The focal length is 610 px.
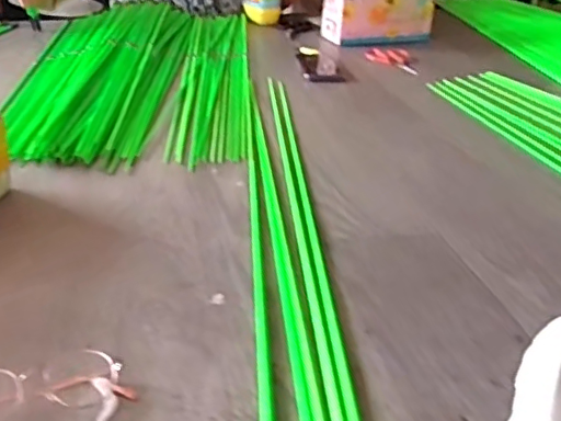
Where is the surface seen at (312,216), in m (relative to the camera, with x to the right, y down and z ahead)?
(0.030, 0.006, 0.684)

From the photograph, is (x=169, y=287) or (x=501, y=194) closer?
(x=169, y=287)

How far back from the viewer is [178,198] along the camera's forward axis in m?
0.700

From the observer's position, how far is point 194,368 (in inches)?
18.51

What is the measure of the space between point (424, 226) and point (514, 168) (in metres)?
0.231

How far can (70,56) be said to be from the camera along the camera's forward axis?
3.824 feet

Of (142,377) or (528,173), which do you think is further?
(528,173)

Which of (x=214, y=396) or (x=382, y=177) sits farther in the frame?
(x=382, y=177)

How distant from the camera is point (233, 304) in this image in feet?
1.778

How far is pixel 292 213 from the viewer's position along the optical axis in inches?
26.74

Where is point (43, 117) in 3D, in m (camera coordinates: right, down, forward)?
(-0.357, -0.140, 0.871)

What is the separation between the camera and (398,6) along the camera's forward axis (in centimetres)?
137.8

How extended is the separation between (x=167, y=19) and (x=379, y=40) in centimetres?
48.0

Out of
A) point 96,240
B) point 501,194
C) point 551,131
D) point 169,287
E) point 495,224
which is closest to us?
point 169,287

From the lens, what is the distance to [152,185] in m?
0.728

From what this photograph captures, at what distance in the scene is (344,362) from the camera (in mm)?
479

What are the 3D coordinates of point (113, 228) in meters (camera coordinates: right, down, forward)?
(-0.179, 0.019, 0.634)

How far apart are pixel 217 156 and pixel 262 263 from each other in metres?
0.253

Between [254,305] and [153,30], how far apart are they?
90.9 cm

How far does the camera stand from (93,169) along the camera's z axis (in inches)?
29.97

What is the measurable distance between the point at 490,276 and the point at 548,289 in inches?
1.82

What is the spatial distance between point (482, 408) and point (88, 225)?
400 millimetres

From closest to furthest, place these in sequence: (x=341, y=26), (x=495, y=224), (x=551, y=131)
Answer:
(x=495, y=224), (x=551, y=131), (x=341, y=26)
